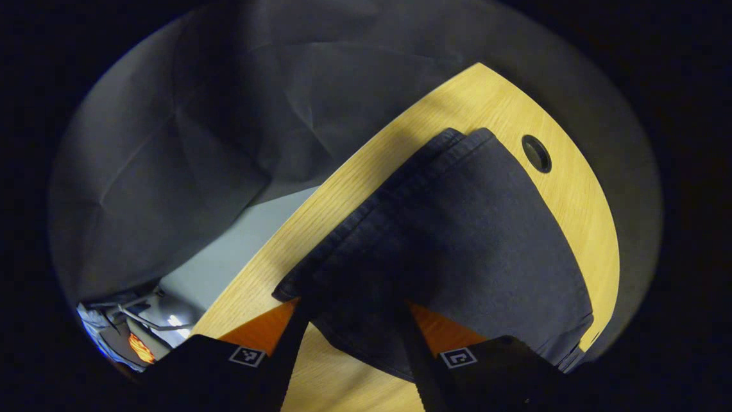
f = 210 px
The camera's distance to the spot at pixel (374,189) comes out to one hundred fifty-five millimetres.
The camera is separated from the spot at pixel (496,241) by one hundred forty-nine millimetres.
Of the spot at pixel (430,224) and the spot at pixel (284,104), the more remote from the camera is the spot at pixel (284,104).
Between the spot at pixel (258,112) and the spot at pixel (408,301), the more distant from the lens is the spot at pixel (258,112).
